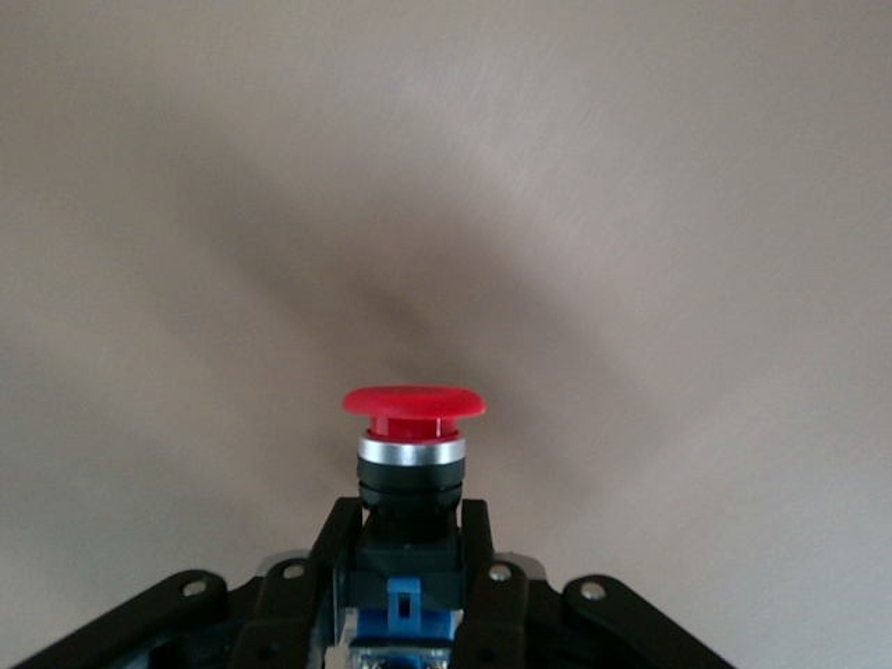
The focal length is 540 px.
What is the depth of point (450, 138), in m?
0.209
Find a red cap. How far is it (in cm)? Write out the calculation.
Location: (407, 411)
Endpoints: (353, 413), (481, 413)
Size in the image = 481 − 353 = 128 px
Physical size ≈ 3.4 cm
Depth = focal length × physical size / size in the image = 540 × 3.4 / 128 = 14.3 cm
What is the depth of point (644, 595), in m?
0.258
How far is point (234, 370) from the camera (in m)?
0.235
